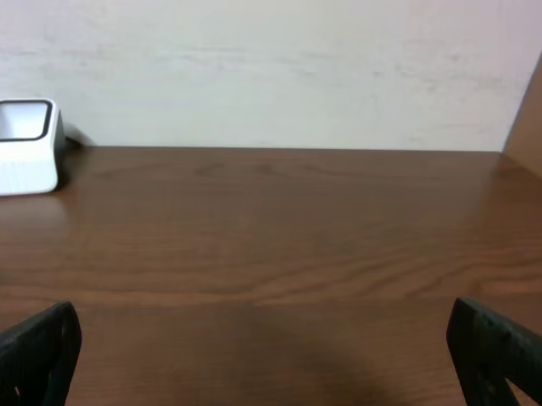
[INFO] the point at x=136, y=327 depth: 285 millimetres.
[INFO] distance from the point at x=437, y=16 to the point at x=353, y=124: 195 millimetres.
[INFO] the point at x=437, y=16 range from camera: 547 millimetres.
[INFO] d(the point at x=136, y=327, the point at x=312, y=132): 430 millimetres.
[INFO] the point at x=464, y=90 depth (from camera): 611 millimetres.
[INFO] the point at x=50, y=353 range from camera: 78 millimetres.
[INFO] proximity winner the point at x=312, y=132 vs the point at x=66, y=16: The point at x=66, y=16.
